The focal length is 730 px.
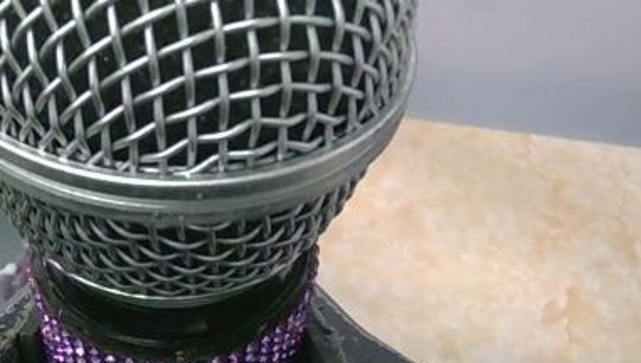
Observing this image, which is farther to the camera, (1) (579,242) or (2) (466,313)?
(1) (579,242)

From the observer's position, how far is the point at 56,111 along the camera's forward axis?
0.066m

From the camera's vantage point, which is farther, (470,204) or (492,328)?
(470,204)

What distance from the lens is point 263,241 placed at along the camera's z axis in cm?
8.0

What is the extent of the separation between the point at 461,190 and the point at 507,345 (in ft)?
0.519

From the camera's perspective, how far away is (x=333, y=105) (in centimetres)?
7.3

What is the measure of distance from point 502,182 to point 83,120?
63.8cm

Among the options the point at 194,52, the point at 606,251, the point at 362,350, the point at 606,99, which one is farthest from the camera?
the point at 606,99

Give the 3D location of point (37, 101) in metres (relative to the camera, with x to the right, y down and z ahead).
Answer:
(-0.027, -0.008, 0.066)

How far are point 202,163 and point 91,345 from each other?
3.7 cm

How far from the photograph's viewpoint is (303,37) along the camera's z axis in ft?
0.226

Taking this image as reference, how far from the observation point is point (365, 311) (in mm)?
554

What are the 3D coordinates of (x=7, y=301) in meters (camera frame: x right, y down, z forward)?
(-0.228, 0.088, 0.501)

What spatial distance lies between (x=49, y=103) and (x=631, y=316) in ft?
1.942

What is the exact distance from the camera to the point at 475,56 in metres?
0.740

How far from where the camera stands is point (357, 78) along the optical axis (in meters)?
0.075

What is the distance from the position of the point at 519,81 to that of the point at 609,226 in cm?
17.6

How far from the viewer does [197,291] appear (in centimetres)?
8.5

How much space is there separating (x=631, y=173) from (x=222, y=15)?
0.705 m

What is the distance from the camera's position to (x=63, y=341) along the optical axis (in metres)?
0.095

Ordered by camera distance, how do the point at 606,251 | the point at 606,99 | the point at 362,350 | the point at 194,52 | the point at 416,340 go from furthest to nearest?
the point at 606,99 > the point at 606,251 > the point at 416,340 > the point at 362,350 > the point at 194,52

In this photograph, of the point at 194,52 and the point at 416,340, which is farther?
the point at 416,340

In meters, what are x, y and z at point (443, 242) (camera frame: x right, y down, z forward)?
(0.096, 0.050, 0.615)
